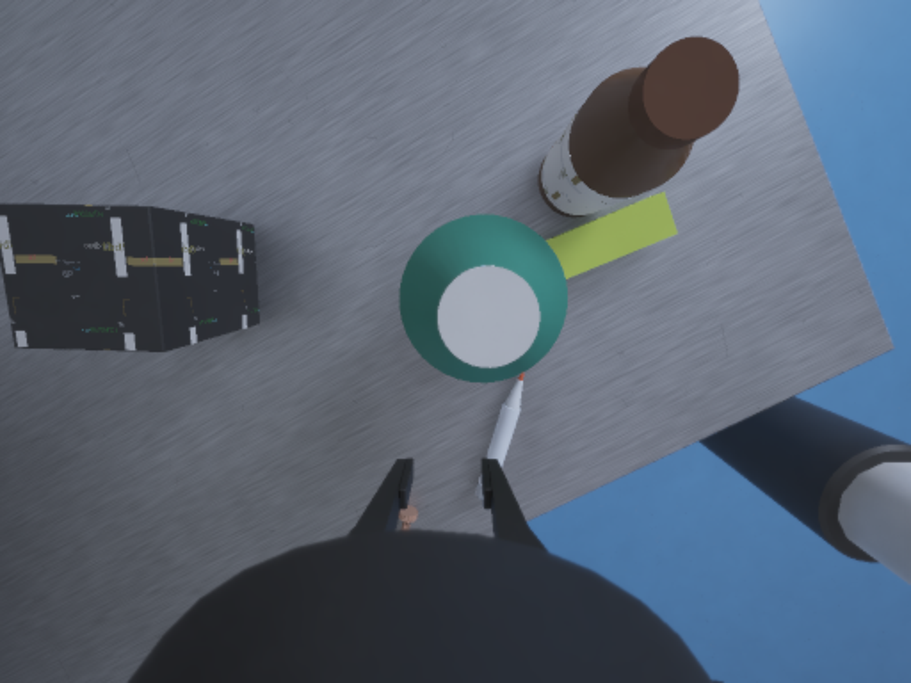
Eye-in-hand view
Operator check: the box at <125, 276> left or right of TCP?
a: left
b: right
a: left
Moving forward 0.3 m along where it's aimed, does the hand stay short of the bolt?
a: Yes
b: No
b: No
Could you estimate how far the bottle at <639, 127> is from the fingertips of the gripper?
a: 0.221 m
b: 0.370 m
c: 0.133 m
c: 0.133 m
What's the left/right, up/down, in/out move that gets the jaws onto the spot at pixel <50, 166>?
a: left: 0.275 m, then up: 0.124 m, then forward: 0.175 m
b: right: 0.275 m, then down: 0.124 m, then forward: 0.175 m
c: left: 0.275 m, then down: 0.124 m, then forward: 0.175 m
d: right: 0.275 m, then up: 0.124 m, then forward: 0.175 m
a: left: 0.275 m, then up: 0.124 m, then forward: 0.175 m
